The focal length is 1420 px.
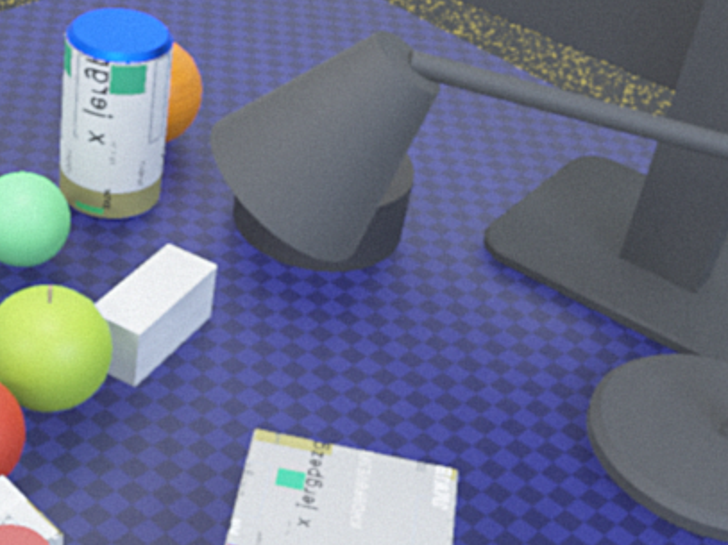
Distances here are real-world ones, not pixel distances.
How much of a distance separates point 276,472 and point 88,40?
0.326 meters

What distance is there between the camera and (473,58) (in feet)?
3.867

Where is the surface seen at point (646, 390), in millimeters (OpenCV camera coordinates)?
(163, 68, 831)

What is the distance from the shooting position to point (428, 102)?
25.91 inches

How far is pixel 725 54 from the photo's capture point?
853mm

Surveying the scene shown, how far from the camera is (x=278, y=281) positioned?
88.7cm

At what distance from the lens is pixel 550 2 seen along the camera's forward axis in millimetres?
933

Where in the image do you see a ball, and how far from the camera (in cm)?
[22, 218], 82.0 cm

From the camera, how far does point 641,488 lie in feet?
2.523

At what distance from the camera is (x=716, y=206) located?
2.947ft

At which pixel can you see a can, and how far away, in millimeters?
(115, 113), 859 millimeters

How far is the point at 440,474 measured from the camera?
2.209ft

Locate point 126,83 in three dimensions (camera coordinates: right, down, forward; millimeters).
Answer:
(-143, -114, 848)
